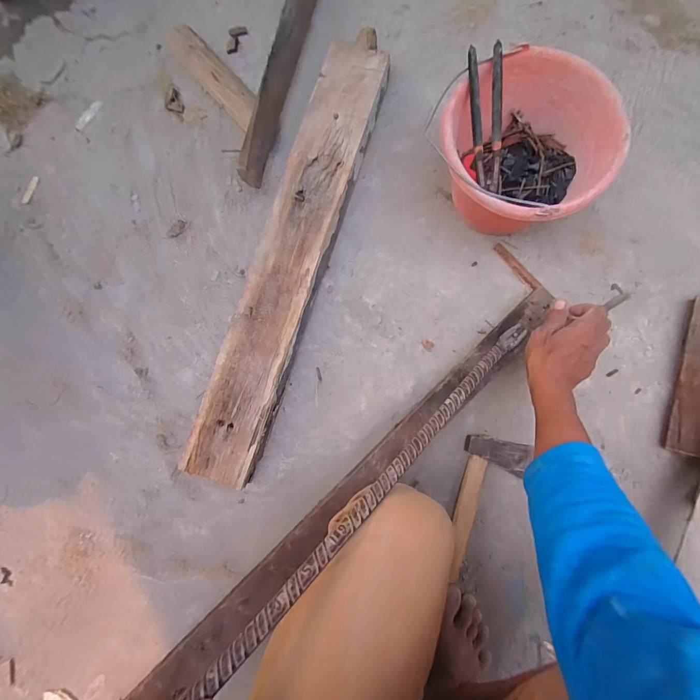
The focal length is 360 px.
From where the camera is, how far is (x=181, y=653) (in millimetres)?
537

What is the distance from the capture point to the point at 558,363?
1.486ft

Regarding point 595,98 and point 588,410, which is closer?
point 595,98

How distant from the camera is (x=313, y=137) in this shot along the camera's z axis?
61.7cm

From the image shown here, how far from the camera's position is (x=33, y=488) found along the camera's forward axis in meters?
0.609

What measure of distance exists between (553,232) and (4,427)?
100.5 cm

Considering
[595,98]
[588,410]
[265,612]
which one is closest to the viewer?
[265,612]

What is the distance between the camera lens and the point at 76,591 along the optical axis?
0.604 meters

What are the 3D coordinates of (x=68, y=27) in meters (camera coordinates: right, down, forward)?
(-0.576, -0.659, 0.736)

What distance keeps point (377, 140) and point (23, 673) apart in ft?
3.557

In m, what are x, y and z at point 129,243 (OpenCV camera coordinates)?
(-0.417, -0.202, 0.682)

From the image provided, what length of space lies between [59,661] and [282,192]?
0.864m

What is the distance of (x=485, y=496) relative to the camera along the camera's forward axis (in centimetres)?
59.1

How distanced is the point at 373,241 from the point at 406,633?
564mm

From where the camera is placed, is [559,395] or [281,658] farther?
[559,395]

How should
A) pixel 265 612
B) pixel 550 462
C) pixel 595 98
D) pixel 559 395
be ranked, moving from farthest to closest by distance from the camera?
pixel 595 98, pixel 559 395, pixel 550 462, pixel 265 612

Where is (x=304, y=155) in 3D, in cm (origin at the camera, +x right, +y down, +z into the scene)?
(-7.8, -33.4, 61.8)

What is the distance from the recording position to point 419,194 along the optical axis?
2.129 feet

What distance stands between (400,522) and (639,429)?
45.4 cm

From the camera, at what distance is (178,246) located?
2.185 ft

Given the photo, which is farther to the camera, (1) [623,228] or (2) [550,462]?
(1) [623,228]

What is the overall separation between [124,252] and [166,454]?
1.260 ft

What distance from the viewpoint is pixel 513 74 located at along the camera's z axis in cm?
53.0
